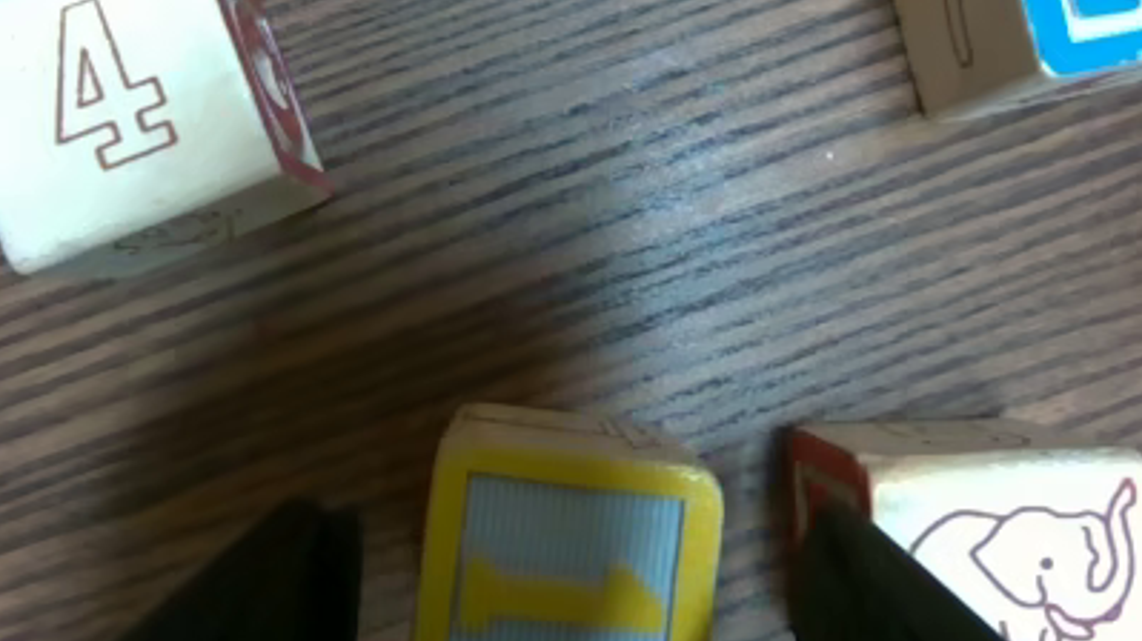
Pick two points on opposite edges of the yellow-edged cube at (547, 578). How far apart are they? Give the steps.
Real span ≈ 2.9 cm
Endpoints: (424, 564), (712, 597)
Span in pixels = √((712 − 424)² + (597 − 564)²) = 290 px
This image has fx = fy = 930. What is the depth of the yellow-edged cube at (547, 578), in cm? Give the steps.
Distance = focal length × real span ÷ span in pixels = 930 × 2.9 ÷ 290 = 9.3 cm
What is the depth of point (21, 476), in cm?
12.2
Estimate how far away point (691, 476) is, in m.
0.094
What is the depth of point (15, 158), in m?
0.095
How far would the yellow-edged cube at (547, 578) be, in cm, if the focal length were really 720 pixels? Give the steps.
Distance = focal length × real span ÷ span in pixels = 720 × 2.9 ÷ 290 = 7.2 cm
